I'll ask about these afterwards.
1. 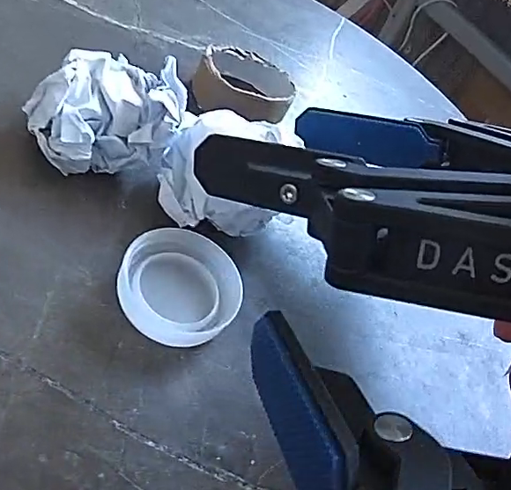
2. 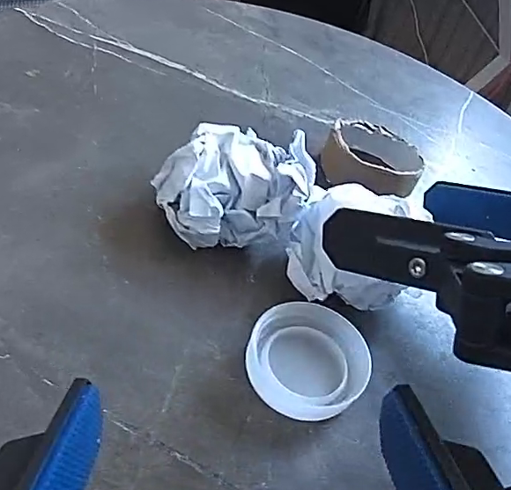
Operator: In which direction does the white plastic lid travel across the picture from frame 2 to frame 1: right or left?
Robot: left
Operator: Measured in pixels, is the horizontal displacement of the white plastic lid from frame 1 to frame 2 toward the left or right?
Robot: right
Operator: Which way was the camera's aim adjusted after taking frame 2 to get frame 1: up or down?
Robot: down
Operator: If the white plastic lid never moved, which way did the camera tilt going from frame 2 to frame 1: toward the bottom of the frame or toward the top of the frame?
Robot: toward the bottom of the frame
